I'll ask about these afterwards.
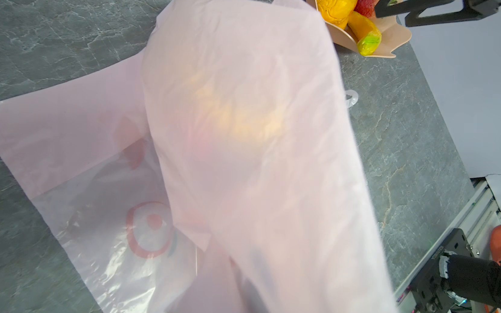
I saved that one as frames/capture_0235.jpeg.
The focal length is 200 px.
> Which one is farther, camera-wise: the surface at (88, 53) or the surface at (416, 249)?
The surface at (416, 249)
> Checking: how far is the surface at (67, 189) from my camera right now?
0.180m
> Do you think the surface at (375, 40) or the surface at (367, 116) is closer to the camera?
The surface at (375, 40)
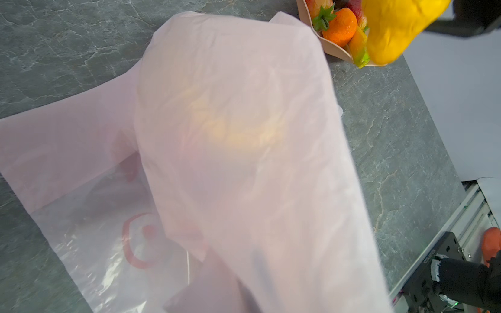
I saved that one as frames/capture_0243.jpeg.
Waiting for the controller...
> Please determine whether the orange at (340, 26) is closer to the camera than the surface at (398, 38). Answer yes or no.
No
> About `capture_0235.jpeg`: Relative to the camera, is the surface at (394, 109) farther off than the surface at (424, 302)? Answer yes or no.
Yes
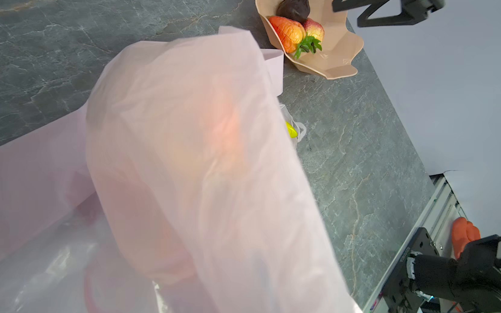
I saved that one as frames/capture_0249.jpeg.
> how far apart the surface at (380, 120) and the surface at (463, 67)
0.202m
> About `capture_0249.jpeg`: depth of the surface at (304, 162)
0.350m
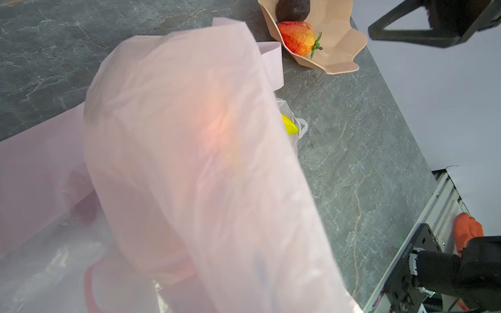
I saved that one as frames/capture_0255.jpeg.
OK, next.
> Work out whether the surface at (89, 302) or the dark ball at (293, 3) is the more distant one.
The dark ball at (293, 3)
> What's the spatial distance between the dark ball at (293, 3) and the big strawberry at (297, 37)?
0.066m
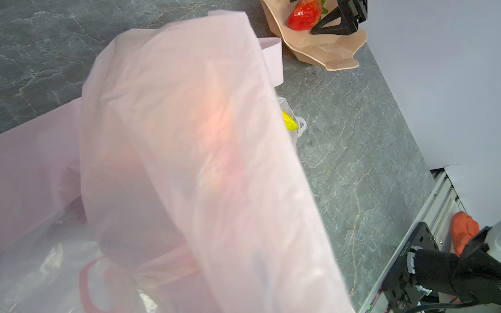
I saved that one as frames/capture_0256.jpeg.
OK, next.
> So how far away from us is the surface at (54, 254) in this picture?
0.176m
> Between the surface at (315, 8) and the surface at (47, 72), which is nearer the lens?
The surface at (47, 72)
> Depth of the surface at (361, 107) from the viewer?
0.459m
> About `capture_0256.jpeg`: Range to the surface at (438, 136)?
0.546m
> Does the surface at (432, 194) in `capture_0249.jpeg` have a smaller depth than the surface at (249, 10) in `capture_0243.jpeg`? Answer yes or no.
No
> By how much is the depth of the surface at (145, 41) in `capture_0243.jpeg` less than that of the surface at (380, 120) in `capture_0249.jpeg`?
0.253m
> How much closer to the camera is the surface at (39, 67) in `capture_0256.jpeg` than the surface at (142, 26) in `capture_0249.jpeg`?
0.074m
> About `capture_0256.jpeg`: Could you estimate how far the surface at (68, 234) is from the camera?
0.183m
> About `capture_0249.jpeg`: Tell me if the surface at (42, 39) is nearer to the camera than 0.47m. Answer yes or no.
Yes
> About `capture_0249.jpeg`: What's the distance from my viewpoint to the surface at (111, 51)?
0.244m
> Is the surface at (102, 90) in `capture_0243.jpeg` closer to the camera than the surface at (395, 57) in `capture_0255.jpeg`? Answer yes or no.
Yes
